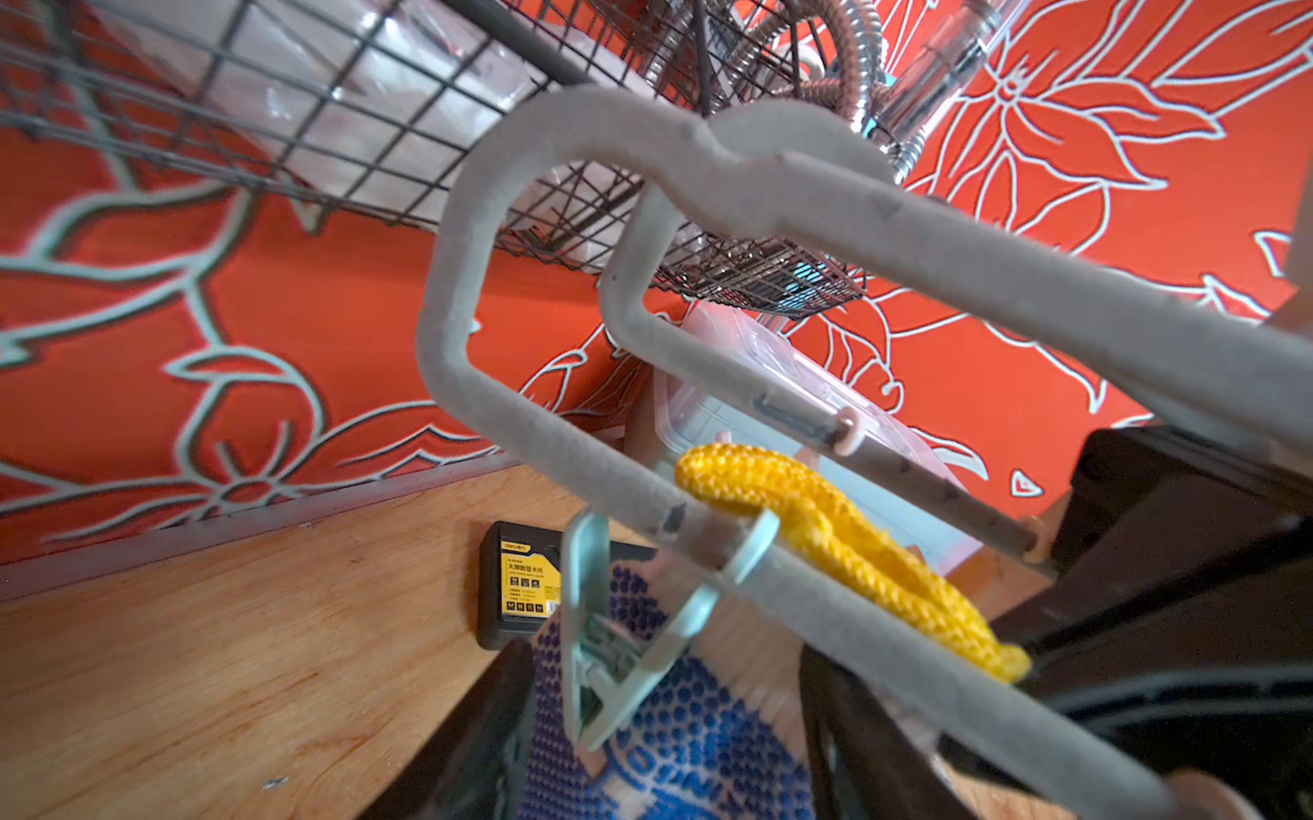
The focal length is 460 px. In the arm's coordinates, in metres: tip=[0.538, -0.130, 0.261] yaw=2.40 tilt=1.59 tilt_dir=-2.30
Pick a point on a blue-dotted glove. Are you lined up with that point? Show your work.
Blue-dotted glove: at (681, 738)
Going straight down, the gripper lands at: (664, 656)
Gap right in the image ≈ 0.008 m
Gap up in the image ≈ -0.009 m
Image right, in the arm's axes = (cos(yaw), sin(yaw)) = (cos(2.40), sin(2.40)) = (-0.737, 0.675)
Image up, in the arm's axes = (-sin(yaw), cos(yaw)) = (-0.675, -0.737)
Move = gap right × image right + gap up × image up = 0.008 × (-0.737, 0.675) + (-0.009) × (-0.675, -0.737) = (0.000, 0.012) m
Goal = tip + move = (0.538, -0.130) + (0.000, 0.012) = (0.538, -0.118) m
Length of the move = √(0.000² + 0.012²) = 0.012 m
Lined up (within 0.02 m)? 0.012 < 0.02, so yes
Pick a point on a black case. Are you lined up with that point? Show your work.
Black case: at (520, 582)
Going straight down, the gripper lands at: (664, 656)
Gap right in the image ≈ -0.002 m
Gap up in the image ≈ 0.188 m
Image right, in the arm's axes = (cos(yaw), sin(yaw)) = (cos(2.40), sin(2.40)) = (-0.737, 0.675)
Image up, in the arm's axes = (-sin(yaw), cos(yaw)) = (-0.675, -0.737)
Move = gap right × image right + gap up × image up = -0.002 × (-0.737, 0.675) + 0.188 × (-0.675, -0.737) = (-0.125, -0.140) m
Goal = tip + move = (0.538, -0.130) + (-0.125, -0.140) = (0.413, -0.270) m
Length of the move = √((-0.125)² + (-0.140)²) = 0.188 m
Lined up (within 0.02 m)? 0.188 ≥ 0.02, so no
